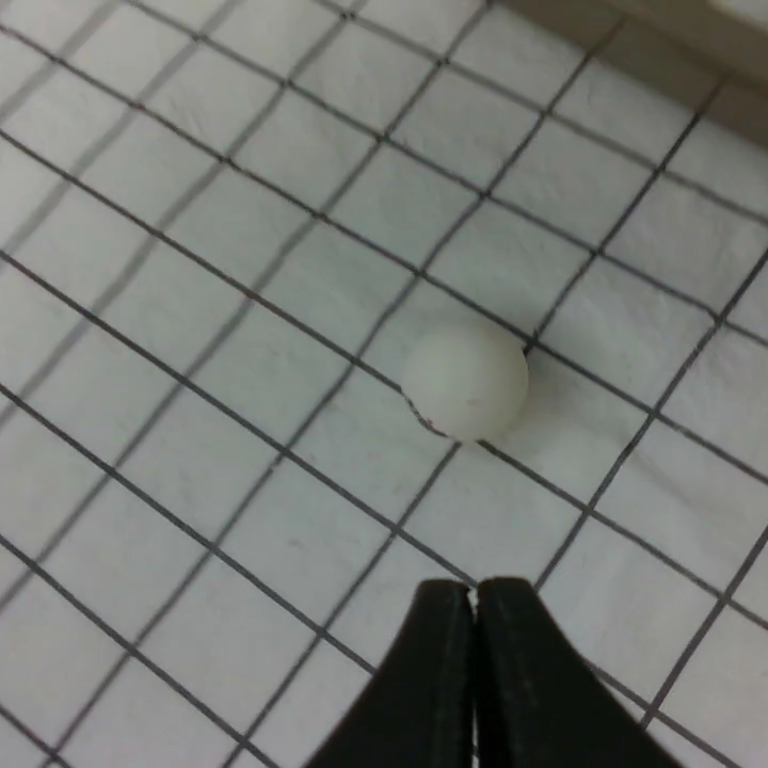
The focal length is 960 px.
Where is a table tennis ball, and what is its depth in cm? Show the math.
Pixel: (467, 364)
Endpoints: (402, 382), (527, 382)
Size in pixels = 527 - 402 = 125 px
Physical size ≈ 4.4 cm
Depth = focal length * physical size / size in pixels = 960 * 4.4 / 125 = 33.8 cm
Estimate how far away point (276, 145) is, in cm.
41.5
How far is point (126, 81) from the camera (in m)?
0.443
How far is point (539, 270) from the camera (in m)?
0.369
